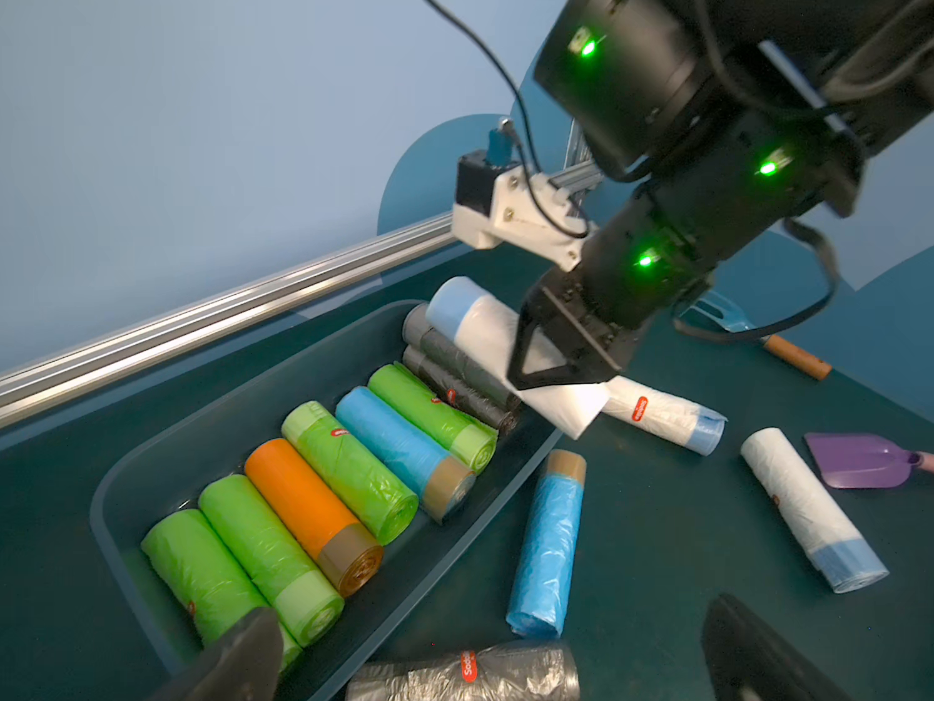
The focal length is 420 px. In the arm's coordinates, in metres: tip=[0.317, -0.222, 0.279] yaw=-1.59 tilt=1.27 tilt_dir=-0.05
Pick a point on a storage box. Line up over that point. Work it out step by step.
Storage box: at (283, 368)
Spot straight below the gripper: below the picture
Gap right in the picture ≈ -0.178 m
Gap up in the picture ≈ 0.256 m
Picture right, in the arm's axes = (cos(yaw), sin(yaw)) = (cos(-1.59), sin(-1.59)) = (-0.019, -1.000)
Picture up, in the arm's axes = (-sin(yaw), cos(yaw)) = (1.000, -0.019)
Move = gap right * picture right + gap up * picture up = -0.178 * (-0.019, -1.000) + 0.256 * (1.000, -0.019) = (0.259, 0.173) m
Target = tip + move = (0.317, -0.222) + (0.259, 0.173) = (0.576, -0.049) m
Distance to move = sqrt(0.259^2 + 0.173^2) = 0.311 m
Lined up to begin with (within 0.02 m)? 0.311 >= 0.02, so no
